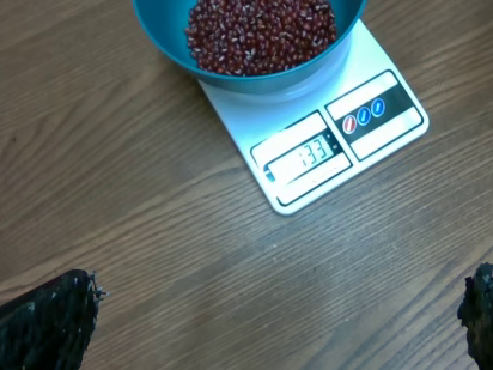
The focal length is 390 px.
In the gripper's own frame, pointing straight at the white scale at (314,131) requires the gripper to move down.
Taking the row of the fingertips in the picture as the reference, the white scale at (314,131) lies above it.
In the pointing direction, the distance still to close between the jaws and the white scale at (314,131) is 0.230 metres.
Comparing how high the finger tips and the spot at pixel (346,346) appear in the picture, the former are higher.
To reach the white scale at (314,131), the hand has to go right.
